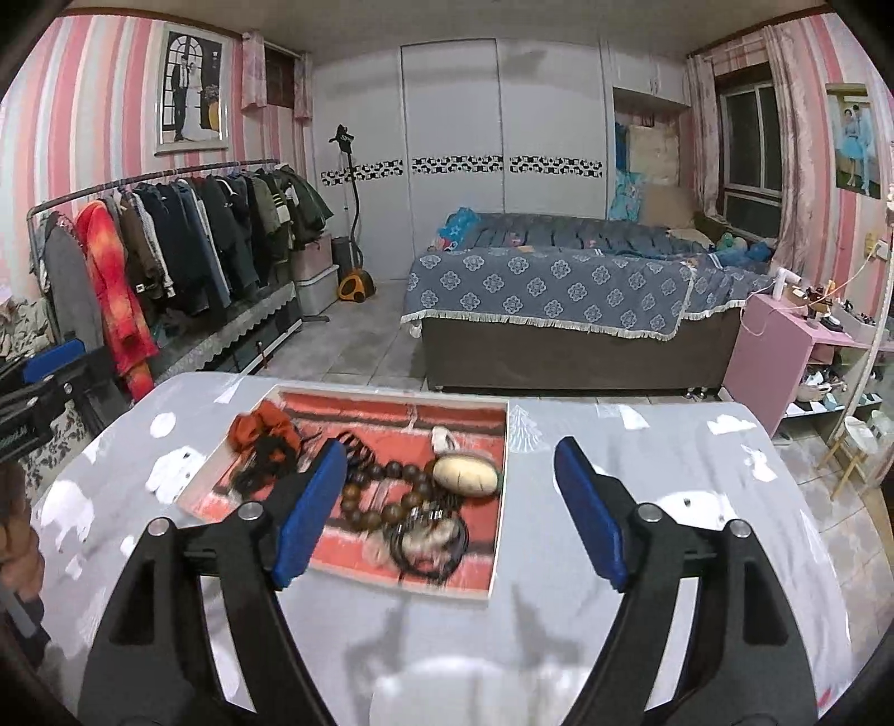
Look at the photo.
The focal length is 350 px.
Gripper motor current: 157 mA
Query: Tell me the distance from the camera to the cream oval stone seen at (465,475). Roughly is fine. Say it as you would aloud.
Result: eleven inches
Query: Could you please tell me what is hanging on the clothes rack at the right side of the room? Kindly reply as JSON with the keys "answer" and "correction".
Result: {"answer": "jackets and other clothes", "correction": "The clothes rack is on the left side of the room, not the right."}
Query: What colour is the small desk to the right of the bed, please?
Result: Pink
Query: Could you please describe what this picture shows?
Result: A gripper with two padded fingers is held over a table with a shallow tray of bracelets and other small items, in a bedroom with a bed, a rack of clothes and striped wallpaper.
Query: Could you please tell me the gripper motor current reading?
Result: 157 mA
